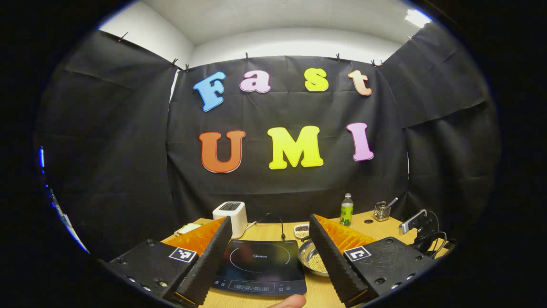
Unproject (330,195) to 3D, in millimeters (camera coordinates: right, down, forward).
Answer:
(349, 288, 854)

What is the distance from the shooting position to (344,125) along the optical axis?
925mm

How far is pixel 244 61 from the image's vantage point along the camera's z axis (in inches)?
39.11

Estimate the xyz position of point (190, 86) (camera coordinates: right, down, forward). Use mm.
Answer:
(-649, -595, 956)

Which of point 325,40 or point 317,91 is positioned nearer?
point 317,91

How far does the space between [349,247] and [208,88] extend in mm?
1217

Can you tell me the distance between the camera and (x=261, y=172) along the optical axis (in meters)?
0.900

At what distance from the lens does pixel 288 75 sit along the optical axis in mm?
975

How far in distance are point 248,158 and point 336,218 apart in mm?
681

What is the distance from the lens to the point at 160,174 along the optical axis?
2.511ft

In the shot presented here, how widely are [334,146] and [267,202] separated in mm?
565

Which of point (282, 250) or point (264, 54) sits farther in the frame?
point (264, 54)

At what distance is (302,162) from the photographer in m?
0.909

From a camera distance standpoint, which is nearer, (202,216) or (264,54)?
(202,216)

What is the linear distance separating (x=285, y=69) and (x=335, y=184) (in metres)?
0.977

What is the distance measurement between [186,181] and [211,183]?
0.181 meters

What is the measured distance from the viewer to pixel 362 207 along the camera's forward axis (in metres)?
0.782

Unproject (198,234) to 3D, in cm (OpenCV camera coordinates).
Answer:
(-6.3, 7.8, 10.0)

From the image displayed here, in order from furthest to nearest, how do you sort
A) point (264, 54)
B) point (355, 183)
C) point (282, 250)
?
point (264, 54) > point (355, 183) > point (282, 250)

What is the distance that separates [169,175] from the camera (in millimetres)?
829

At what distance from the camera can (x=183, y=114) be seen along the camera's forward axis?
0.925 m

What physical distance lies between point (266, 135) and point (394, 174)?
0.887 meters

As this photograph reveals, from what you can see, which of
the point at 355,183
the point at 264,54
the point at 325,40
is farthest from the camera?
the point at 325,40
